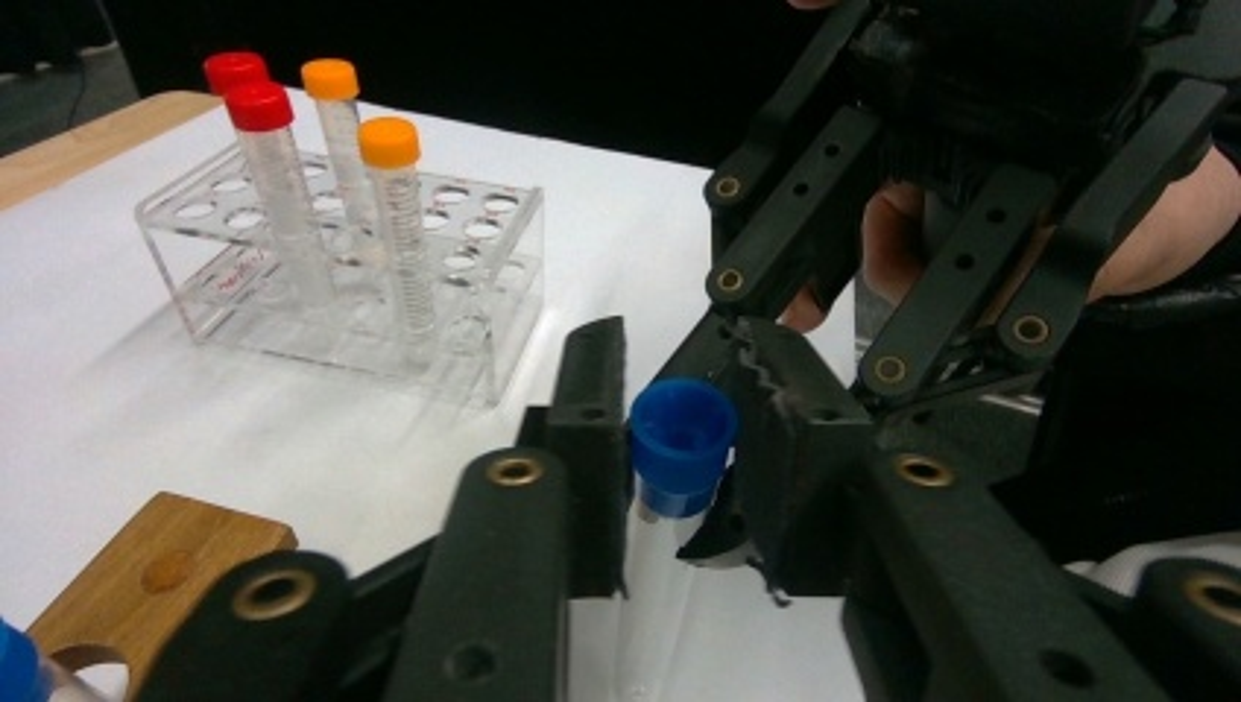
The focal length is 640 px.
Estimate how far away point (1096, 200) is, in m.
0.105
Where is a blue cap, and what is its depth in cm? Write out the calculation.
Location: (680, 434)
Edge pixels: (683, 378), (683, 519)
Size in the image = 519 − 378 = 141 px
Actual size ≈ 2.2 cm
Distance from the camera = focal length × actual size / size in the image = 640 × 2.2 / 141 = 10.0 cm
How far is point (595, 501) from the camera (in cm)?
7.7
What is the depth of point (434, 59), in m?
1.008
